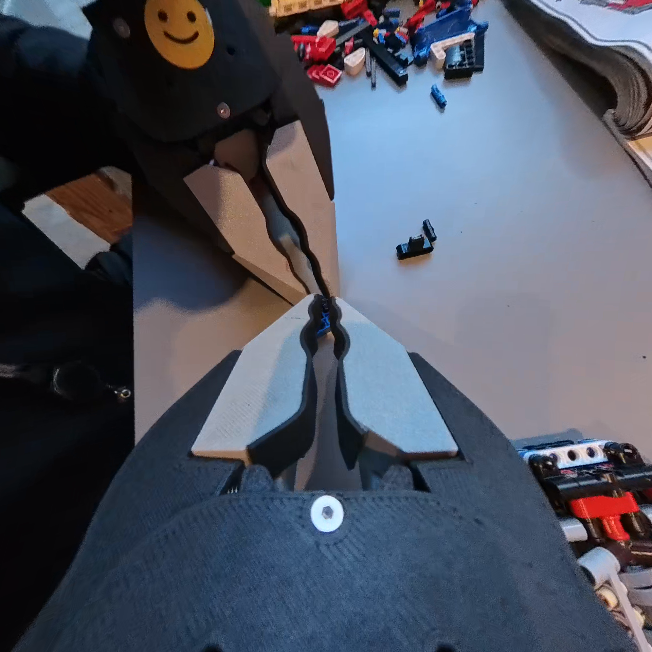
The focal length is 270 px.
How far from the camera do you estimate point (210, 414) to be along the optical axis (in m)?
0.073

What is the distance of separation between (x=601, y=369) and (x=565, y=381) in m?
0.020

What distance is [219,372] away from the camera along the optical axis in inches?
3.41

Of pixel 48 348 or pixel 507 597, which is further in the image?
pixel 48 348

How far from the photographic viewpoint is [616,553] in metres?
0.101

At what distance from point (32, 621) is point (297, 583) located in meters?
0.270

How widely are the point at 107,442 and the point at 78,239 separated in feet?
4.920

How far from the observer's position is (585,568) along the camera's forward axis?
94 mm

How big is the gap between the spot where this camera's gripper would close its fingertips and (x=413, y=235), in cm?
8.9

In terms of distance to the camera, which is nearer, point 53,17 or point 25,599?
point 25,599

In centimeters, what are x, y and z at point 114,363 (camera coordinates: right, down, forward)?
(-16.3, 2.9, 21.1)

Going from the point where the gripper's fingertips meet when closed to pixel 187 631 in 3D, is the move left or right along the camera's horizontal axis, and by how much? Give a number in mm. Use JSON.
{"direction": "left", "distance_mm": 19}

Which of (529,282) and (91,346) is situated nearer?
(529,282)

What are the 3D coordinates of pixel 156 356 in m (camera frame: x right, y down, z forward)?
(-0.117, 0.021, 0.189)

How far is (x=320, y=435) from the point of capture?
0.515ft

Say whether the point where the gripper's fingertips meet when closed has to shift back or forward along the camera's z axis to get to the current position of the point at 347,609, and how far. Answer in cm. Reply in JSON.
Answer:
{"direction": "back", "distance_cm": 11.3}

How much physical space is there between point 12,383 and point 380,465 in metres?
0.214

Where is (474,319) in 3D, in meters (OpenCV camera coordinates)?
(0.091, -0.004, 0.167)

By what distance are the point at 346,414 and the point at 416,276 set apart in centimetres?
13.4

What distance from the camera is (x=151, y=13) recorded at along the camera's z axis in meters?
0.108

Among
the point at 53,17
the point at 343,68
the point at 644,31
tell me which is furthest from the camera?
the point at 53,17

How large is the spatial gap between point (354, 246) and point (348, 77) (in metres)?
0.192

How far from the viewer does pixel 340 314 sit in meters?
0.118

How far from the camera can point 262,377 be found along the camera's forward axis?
8.5 cm

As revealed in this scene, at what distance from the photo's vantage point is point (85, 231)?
1.266 metres

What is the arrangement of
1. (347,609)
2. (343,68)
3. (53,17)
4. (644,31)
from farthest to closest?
(53,17) > (343,68) > (644,31) > (347,609)

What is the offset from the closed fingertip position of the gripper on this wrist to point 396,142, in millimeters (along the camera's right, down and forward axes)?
(59, -137, 72)
